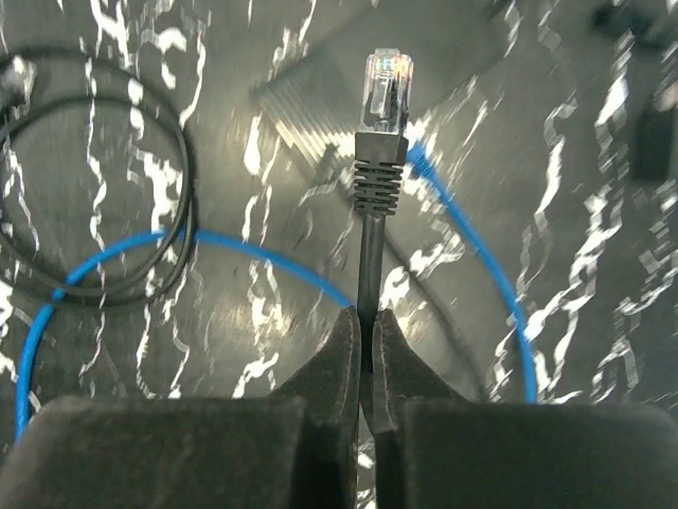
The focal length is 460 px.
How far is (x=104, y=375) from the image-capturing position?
30.3 centimetres

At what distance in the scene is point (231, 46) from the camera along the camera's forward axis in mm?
279

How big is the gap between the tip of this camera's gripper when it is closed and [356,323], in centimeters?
2.3

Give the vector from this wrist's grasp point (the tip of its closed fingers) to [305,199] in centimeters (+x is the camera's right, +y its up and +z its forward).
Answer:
(-2.5, 5.4, 14.6)

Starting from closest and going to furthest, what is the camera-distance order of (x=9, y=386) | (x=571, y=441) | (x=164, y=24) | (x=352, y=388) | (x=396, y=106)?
(x=571, y=441) < (x=352, y=388) < (x=396, y=106) < (x=164, y=24) < (x=9, y=386)

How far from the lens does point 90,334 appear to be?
0.299 m

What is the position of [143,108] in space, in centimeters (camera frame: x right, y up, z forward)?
(-11.5, 8.6, 28.0)

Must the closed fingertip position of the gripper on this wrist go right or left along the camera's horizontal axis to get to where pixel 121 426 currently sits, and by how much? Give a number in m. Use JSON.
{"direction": "left", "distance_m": 0.020}

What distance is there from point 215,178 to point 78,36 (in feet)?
0.352

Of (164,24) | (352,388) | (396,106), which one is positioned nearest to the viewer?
(352,388)

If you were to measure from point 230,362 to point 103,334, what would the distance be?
0.080 metres

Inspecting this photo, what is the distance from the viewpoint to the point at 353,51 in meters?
0.283

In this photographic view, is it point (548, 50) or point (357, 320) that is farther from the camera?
point (548, 50)

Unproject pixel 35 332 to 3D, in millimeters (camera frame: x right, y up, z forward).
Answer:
(-184, -47, 292)

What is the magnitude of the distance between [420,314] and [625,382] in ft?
0.569

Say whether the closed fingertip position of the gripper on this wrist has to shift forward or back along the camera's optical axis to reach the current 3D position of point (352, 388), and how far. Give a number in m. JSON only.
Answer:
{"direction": "back", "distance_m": 0.065}

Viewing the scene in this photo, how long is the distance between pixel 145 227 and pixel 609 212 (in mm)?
310

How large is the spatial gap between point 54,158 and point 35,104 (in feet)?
0.102

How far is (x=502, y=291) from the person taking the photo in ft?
1.027

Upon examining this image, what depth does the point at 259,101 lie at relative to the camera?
0.284m

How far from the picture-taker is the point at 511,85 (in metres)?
0.292

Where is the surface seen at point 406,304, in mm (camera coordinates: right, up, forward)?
(46, -34, 310)

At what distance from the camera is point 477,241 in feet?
1.005

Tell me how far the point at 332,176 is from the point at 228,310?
0.109 metres

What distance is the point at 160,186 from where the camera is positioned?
288 millimetres

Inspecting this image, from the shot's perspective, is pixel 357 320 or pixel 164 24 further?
pixel 164 24

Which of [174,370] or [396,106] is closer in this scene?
[396,106]
